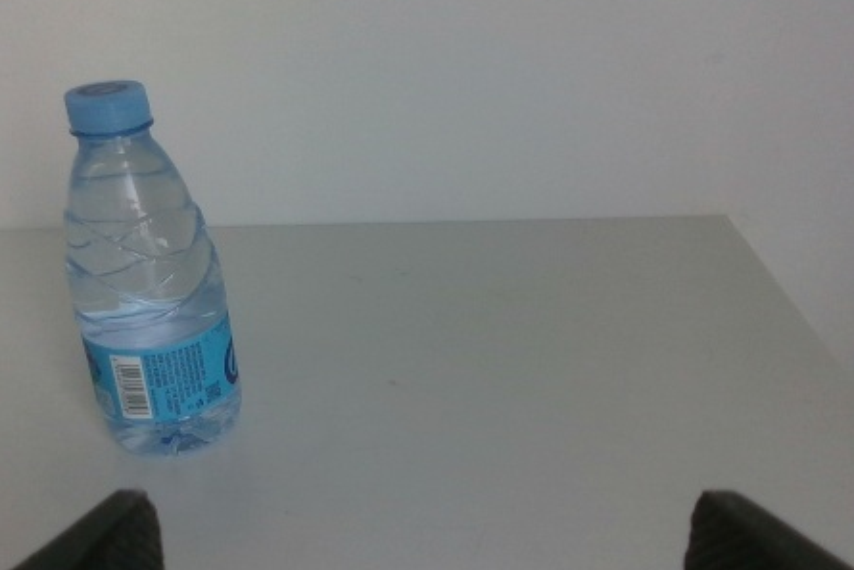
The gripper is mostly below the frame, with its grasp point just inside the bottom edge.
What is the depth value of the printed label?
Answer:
It's roughly 38.5 cm from the lens.
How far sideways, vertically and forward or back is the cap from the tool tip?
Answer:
11.2 cm left, 3.5 cm up and 23.9 cm forward in the hand's frame.
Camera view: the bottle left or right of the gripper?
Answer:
Left, judging by the image.
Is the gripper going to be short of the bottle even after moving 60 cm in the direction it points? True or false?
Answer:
false
